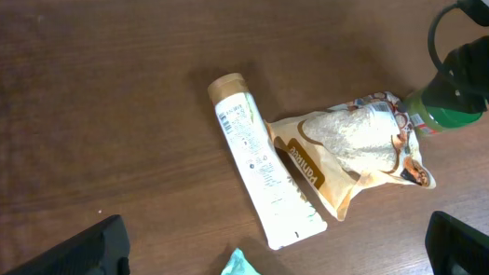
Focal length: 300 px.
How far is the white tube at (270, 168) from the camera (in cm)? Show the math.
Real span ≈ 20.7 cm
Edges: (232, 74), (299, 239)
Apparent span = √((299 − 232)² + (239 − 74)²) = 178 px
Depth = focal length × real span / apparent span = 300 × 20.7 / 178 = 34.9 cm
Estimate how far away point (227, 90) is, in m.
0.358
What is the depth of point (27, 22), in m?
0.390
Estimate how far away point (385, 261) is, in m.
0.386
